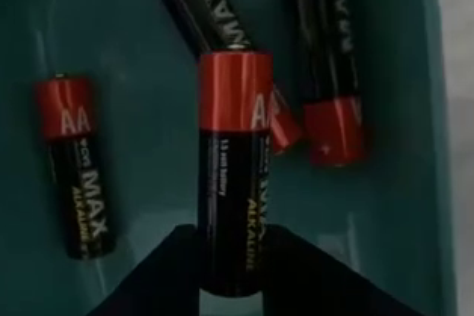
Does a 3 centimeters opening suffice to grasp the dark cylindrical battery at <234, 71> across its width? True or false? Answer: True.
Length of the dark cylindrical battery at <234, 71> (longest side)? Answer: Approximately 5 centimeters.
